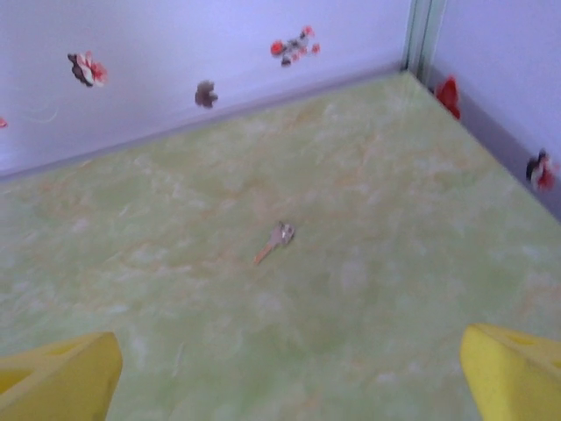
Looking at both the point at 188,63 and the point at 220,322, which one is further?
the point at 188,63

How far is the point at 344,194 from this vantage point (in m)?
0.368

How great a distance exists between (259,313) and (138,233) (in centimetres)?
16.8

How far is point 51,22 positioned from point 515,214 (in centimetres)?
52.7

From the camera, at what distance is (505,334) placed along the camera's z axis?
0.267ft

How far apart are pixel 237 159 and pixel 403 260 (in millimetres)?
228

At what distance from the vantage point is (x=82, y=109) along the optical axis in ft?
1.476

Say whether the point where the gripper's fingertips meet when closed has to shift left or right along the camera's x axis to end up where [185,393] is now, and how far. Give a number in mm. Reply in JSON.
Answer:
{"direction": "left", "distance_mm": 78}

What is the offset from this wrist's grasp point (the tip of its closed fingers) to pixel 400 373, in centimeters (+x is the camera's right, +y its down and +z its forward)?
(8.6, 8.5, 16.2)

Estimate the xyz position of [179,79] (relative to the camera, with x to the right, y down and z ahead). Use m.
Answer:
(-0.139, -0.177, 0.456)

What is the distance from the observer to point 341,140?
0.419 m

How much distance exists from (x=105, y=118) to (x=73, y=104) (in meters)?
0.041

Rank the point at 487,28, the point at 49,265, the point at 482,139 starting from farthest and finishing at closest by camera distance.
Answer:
the point at 482,139
the point at 487,28
the point at 49,265

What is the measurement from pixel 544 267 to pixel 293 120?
31.7 cm

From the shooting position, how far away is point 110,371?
3.57 inches

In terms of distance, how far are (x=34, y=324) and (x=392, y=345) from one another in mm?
324

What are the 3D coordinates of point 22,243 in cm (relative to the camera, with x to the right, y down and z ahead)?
(-29.6, 3.7, 38.3)

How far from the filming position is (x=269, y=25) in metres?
0.436

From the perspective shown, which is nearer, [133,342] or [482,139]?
[133,342]

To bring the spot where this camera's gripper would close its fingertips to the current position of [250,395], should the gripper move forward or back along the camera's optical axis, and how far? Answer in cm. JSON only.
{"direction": "forward", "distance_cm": 16.5}

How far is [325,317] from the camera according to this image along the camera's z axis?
288 mm

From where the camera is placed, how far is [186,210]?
15.02 inches

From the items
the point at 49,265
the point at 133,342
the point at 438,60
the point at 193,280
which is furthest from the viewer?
the point at 438,60

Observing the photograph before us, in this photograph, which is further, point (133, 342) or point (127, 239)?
point (127, 239)

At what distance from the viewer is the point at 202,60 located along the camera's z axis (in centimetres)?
44.7

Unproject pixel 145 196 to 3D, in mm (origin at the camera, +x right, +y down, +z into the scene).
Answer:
(-163, -17, 403)

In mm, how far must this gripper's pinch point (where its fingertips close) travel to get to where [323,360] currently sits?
194
